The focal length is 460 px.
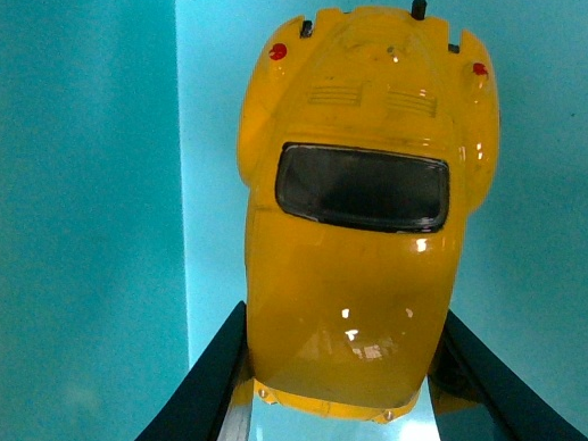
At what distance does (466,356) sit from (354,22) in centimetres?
6.0

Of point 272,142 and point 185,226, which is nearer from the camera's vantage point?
point 272,142

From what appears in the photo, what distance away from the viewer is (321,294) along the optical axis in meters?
0.072

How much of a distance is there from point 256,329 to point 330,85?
0.042m

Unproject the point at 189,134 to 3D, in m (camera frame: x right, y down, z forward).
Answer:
(-0.045, -0.037, 0.193)

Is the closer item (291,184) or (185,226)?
(291,184)

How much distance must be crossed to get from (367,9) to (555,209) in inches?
4.49

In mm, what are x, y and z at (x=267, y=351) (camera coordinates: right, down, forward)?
(-5, 23, 78)

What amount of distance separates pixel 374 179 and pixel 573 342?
13.0 cm

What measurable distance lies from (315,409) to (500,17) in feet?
0.497

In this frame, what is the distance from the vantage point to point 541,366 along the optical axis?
0.520 ft

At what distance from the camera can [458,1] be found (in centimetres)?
16.6

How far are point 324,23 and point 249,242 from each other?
0.135ft

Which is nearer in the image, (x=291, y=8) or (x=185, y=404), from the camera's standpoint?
(x=185, y=404)

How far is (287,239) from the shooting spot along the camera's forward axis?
2.79 inches

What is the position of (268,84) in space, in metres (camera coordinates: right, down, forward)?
(-0.004, -0.024, 0.079)

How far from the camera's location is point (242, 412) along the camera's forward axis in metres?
0.079

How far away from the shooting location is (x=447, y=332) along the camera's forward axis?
0.083 m

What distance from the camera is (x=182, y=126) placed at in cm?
19.2

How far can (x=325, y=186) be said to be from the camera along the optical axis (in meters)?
0.070

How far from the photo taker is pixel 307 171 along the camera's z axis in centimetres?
7.0
